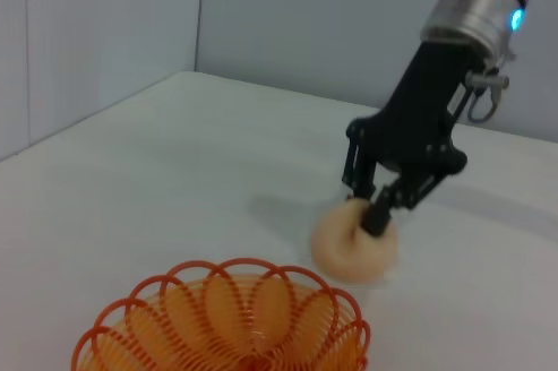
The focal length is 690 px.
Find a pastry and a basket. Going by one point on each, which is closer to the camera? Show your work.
Pastry: pixel (352, 248), depth ≈ 47.5 cm
Basket: pixel (222, 355), depth ≈ 39.1 cm
Compare the depths: 39.1 < 47.5
Closer: basket
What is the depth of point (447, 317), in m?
0.49
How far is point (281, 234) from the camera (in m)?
0.57
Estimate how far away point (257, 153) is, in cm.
72.4
